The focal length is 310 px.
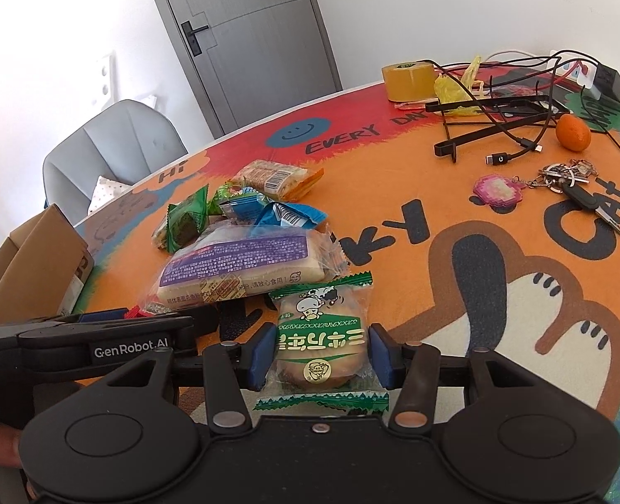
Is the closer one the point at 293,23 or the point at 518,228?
the point at 518,228

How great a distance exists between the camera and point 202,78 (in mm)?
1543

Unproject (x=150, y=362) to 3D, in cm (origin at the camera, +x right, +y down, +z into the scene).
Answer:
(-4.8, 3.3, 8.0)

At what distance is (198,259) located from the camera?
0.630 feet

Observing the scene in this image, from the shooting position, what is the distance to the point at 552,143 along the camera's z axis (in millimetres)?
243

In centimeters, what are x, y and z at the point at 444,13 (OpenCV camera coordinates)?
(37.9, -69.2, 63.3)

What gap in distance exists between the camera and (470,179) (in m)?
0.237

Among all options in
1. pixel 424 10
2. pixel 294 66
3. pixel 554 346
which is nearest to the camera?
pixel 554 346

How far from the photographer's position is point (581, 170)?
199 mm

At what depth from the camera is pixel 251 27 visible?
1.433 m

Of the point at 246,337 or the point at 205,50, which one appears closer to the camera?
the point at 246,337

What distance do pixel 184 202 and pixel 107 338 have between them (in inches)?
7.66

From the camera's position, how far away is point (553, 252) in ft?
0.530

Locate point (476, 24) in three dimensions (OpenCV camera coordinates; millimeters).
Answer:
(421, -590, 551)

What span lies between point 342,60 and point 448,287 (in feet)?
5.927

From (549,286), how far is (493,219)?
0.230ft

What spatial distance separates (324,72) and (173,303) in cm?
193.1

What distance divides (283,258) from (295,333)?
0.168ft

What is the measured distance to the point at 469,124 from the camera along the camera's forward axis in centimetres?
30.6

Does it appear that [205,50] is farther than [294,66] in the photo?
No

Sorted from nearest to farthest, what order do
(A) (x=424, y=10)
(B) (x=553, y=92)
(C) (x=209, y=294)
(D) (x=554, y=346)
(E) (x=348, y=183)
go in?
1. (D) (x=554, y=346)
2. (C) (x=209, y=294)
3. (E) (x=348, y=183)
4. (B) (x=553, y=92)
5. (A) (x=424, y=10)

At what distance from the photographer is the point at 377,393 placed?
0.112 metres

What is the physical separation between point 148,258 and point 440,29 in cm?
96.3
